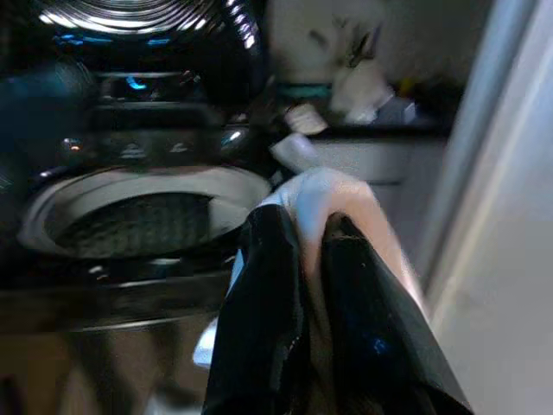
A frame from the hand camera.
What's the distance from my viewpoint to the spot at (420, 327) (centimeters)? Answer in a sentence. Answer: The camera is separated from the spot at (420, 327) by 6.0 cm.
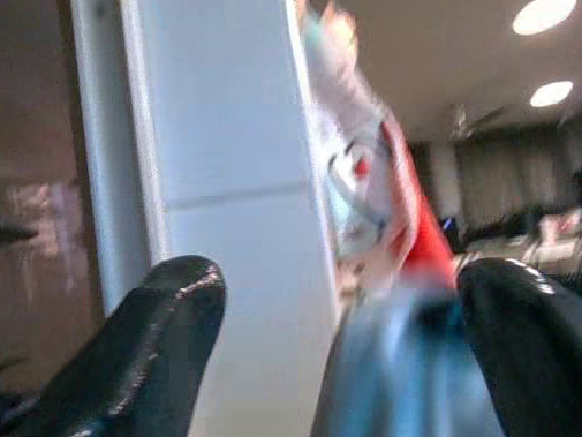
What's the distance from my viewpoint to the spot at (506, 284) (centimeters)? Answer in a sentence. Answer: The camera is separated from the spot at (506, 284) by 8.3 cm.
